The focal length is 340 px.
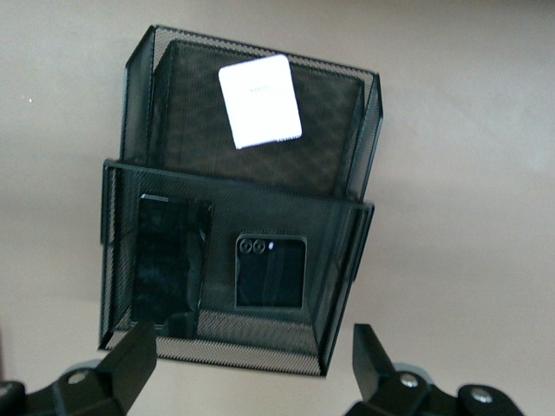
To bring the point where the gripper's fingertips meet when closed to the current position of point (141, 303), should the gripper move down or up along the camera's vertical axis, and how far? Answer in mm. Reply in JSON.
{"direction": "down", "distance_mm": 40}

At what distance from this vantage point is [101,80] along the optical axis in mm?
415

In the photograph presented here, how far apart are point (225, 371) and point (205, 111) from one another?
402 mm

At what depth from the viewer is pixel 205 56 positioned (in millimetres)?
412

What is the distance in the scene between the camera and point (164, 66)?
0.398m

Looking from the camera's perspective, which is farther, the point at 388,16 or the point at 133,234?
the point at 388,16

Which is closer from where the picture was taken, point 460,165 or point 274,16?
point 274,16

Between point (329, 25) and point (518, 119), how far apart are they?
285 millimetres

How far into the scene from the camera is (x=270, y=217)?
1.533ft

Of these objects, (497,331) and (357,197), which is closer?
(357,197)

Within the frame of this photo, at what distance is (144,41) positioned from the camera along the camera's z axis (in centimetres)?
32.2

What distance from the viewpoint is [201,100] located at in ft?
1.398

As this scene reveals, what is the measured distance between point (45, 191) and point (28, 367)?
290mm

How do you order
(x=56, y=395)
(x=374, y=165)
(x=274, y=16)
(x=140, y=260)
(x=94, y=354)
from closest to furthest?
(x=56, y=395) < (x=140, y=260) < (x=274, y=16) < (x=374, y=165) < (x=94, y=354)

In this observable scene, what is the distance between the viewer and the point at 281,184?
1.506 ft

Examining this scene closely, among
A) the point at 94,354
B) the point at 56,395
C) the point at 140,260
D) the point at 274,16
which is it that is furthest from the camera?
the point at 94,354

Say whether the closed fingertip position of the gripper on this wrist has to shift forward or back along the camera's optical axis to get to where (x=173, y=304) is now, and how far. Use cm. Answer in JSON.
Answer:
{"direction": "forward", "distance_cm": 18.8}

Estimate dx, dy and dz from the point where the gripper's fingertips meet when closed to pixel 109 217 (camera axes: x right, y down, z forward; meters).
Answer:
(-0.154, -0.051, 0.160)

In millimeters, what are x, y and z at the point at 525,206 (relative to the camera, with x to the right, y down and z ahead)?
(358, -4, 486)

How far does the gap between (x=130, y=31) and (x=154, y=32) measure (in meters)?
0.091

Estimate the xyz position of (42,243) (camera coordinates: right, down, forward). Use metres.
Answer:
(-0.333, 0.047, 0.467)

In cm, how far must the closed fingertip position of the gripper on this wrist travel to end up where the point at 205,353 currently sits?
23.0

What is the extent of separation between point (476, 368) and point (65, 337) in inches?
26.10

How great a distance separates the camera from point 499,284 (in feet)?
1.696

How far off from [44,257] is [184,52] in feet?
1.136

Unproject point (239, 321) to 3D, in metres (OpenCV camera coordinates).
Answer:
(-0.052, 0.146, 0.436)

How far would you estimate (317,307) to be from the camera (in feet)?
1.434
